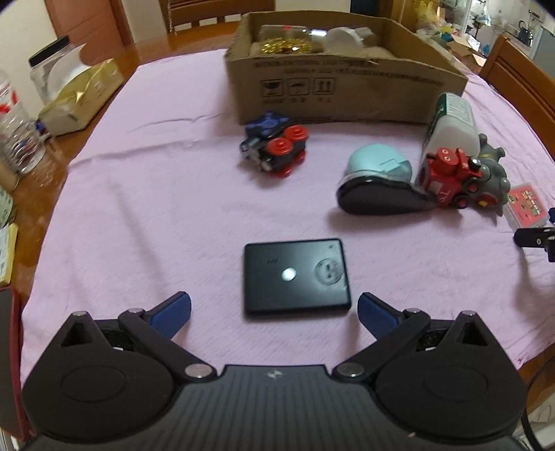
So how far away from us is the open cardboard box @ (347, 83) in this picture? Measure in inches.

8.0 inches

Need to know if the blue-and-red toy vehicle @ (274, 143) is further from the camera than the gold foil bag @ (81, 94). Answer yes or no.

No

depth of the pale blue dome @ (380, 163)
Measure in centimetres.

18.7 centimetres

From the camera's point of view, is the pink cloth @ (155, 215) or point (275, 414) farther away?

The pink cloth @ (155, 215)

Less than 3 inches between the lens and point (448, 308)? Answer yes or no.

No

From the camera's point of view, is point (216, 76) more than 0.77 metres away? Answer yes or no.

No

